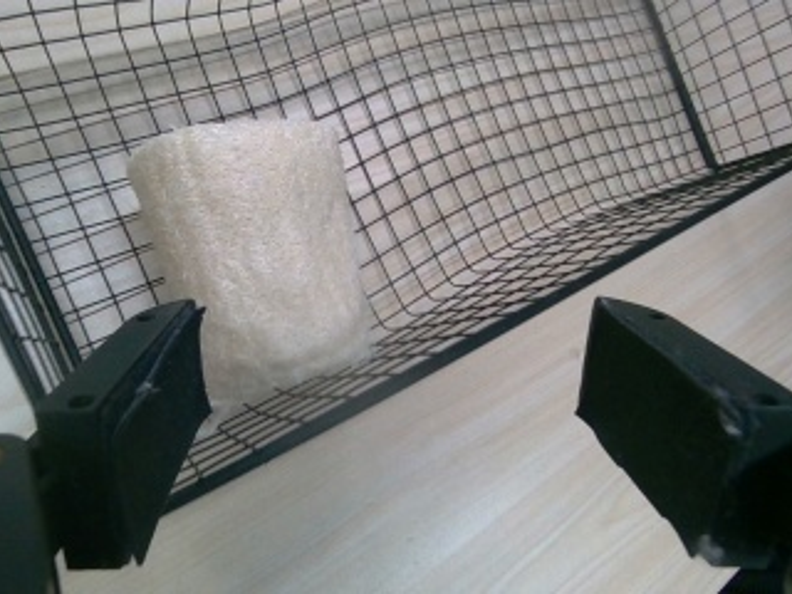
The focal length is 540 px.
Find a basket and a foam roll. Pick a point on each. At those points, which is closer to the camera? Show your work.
Basket: pixel (558, 127), depth ≈ 28.2 cm
Foam roll: pixel (238, 181), depth ≈ 14.6 cm
Compare the depths: 14.6 < 28.2
Closer: foam roll
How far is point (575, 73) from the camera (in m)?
0.29
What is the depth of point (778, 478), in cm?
6.5
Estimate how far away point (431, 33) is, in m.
0.26
